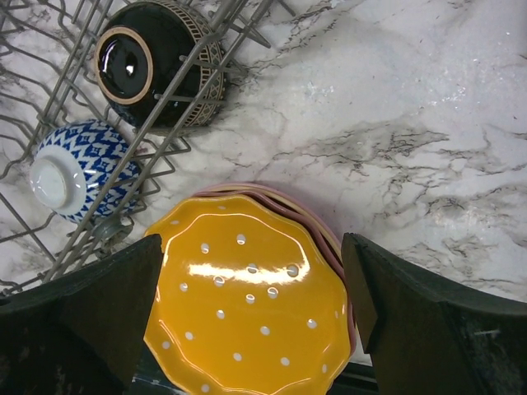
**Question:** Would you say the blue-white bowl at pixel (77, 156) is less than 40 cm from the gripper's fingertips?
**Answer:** yes

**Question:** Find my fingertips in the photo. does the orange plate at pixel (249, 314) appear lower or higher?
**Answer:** lower

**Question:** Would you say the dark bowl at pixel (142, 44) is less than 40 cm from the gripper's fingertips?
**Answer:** yes

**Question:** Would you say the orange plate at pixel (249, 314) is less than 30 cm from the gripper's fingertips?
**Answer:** yes

